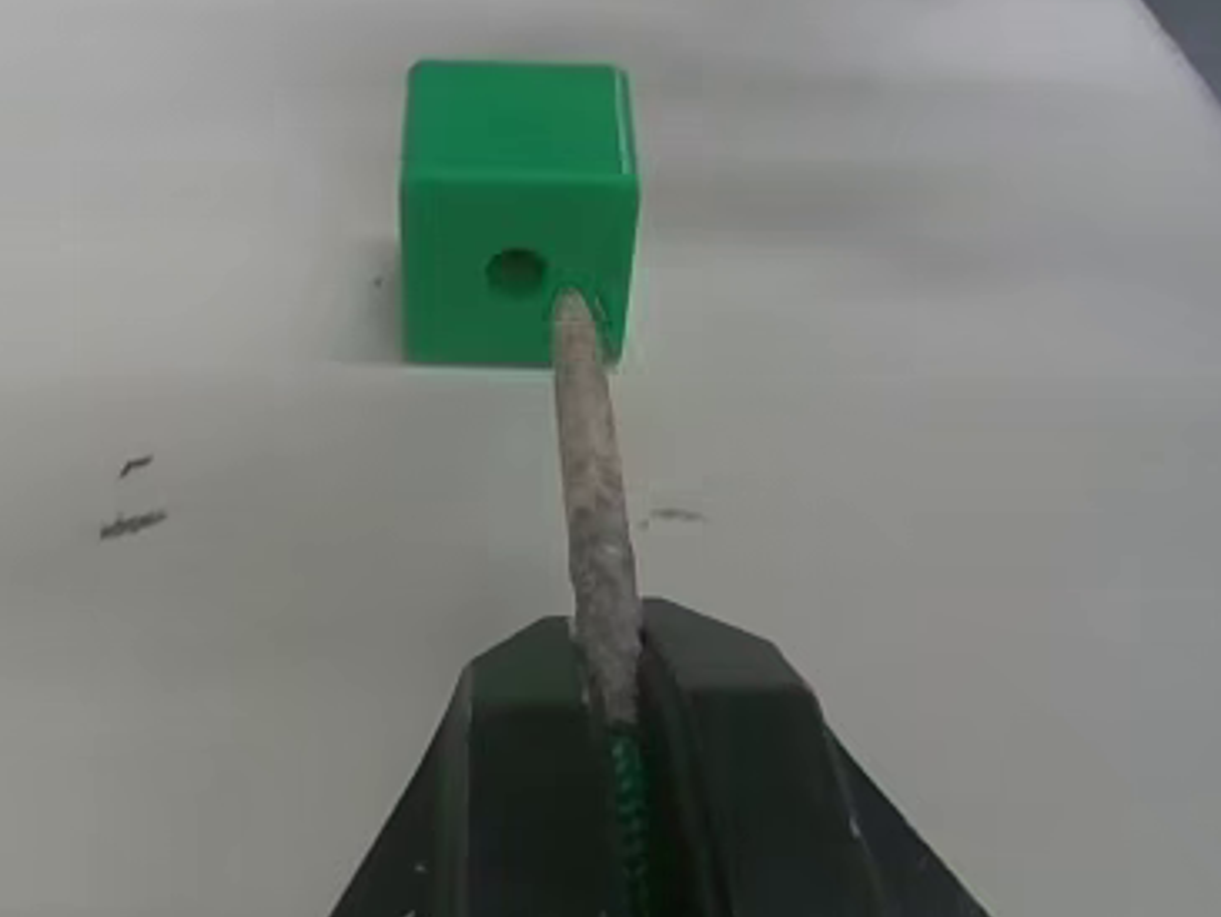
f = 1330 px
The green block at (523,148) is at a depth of 0.156 m.
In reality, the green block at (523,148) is 0.027 m wide.
